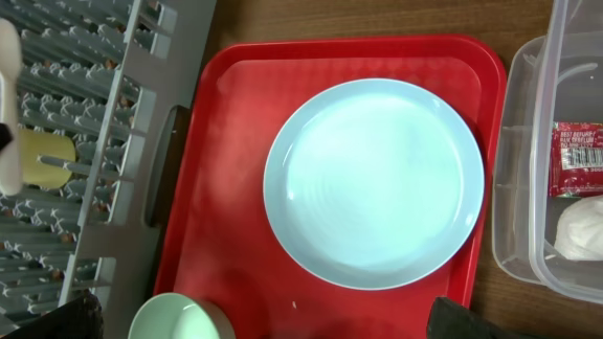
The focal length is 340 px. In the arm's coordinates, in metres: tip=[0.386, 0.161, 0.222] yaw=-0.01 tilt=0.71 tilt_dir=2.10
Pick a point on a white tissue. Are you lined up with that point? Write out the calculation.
White tissue: at (578, 245)
Spot straight below the gripper: (369, 266)
Error right in the image ≈ 0.135 m
Error up in the image ≈ 0.019 m
Image right, in the arm's axes = (cos(yaw), sin(yaw)) = (cos(-0.01), sin(-0.01)) = (1.000, -0.010)
Image up, in the arm's axes = (-sin(yaw), cos(yaw)) = (0.010, 1.000)
Move = error right × image right + error up × image up = 0.135 × (1.000, -0.010) + 0.019 × (0.010, 1.000) = (0.135, 0.018) m
Target = tip + move = (0.386, 0.161) + (0.135, 0.018) = (0.521, 0.179) m
Distance to move = √(0.135² + 0.018²) = 0.136 m
Lined up (within 0.02 m)? 0.136 ≥ 0.02, so no
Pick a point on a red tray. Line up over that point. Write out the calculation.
Red tray: at (299, 317)
Spot straight below the gripper: (369, 266)
Error right in the image ≈ -0.067 m
Error up in the image ≈ -0.050 m
Image right, in the arm's axes = (cos(yaw), sin(yaw)) = (cos(-0.01), sin(-0.01)) = (1.000, -0.010)
Image up, in the arm's axes = (-sin(yaw), cos(yaw)) = (0.010, 1.000)
Move = error right × image right + error up × image up = -0.067 × (1.000, -0.010) + (-0.050) × (0.010, 1.000) = (-0.068, -0.049) m
Target = tip + move = (0.386, 0.161) + (-0.068, -0.049) = (0.318, 0.112) m
Distance to move = √((-0.068)² + (-0.049)²) = 0.084 m
Lined up to begin with (within 0.02 m)? 0.084 ≥ 0.02, so no
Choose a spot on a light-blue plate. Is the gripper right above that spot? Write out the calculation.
Light-blue plate: at (374, 176)
Spot straight below the gripper: (369, 266)
Error right in the image ≈ 0.007 m
Error up in the image ≈ 0.080 m
Image right, in the arm's axes = (cos(yaw), sin(yaw)) = (cos(-0.01), sin(-0.01)) = (1.000, -0.010)
Image up, in the arm's axes = (-sin(yaw), cos(yaw)) = (0.010, 1.000)
Move = error right × image right + error up × image up = 0.007 × (1.000, -0.010) + 0.080 × (0.010, 1.000) = (0.008, 0.080) m
Target = tip + move = (0.386, 0.161) + (0.008, 0.080) = (0.394, 0.241) m
Distance to move = √(0.008² + 0.080²) = 0.080 m
Lined up (within 0.02 m)? 0.080 ≥ 0.02, so no
